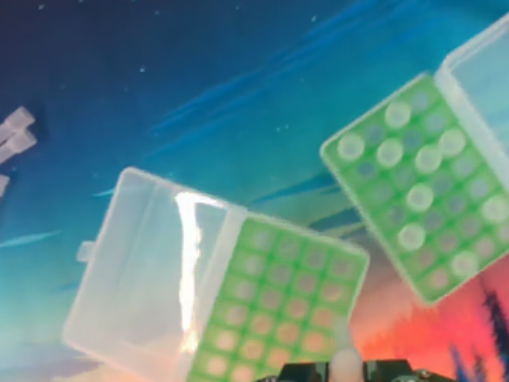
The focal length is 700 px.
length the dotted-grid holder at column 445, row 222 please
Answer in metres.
0.124

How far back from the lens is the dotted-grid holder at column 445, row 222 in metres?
0.451

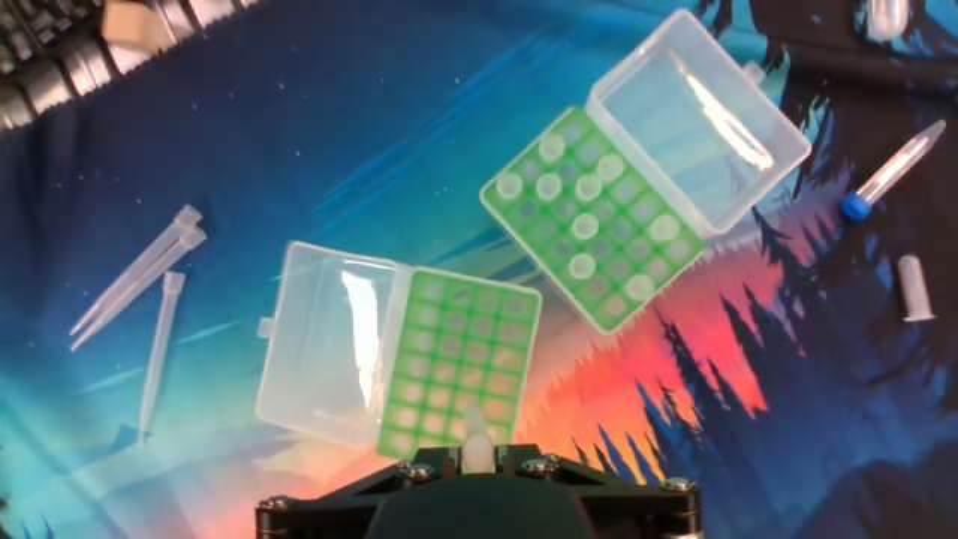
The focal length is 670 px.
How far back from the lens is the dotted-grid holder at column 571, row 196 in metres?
0.429

